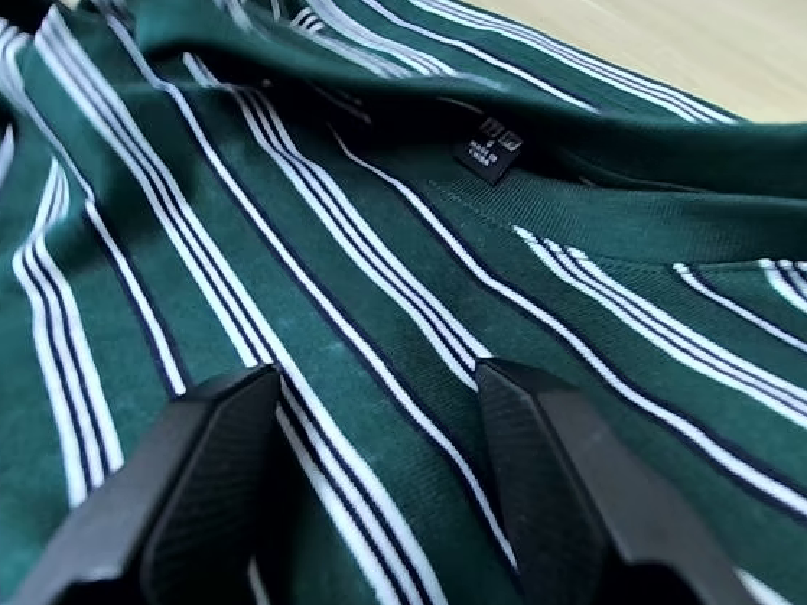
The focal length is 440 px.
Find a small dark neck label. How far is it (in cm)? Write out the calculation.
Location: (488, 150)
Opposite edges: (475, 170), (508, 130)
Size in the image = sqrt((508 - 475)^2 + (170 - 130)^2) = 52 px
Physical size: about 1.6 cm
Distance from the camera = focal length * physical size / size in the image = 440 * 1.6 / 52 = 13.5 cm
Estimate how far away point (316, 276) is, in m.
0.118
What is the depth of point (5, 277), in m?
0.121
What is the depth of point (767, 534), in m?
0.084
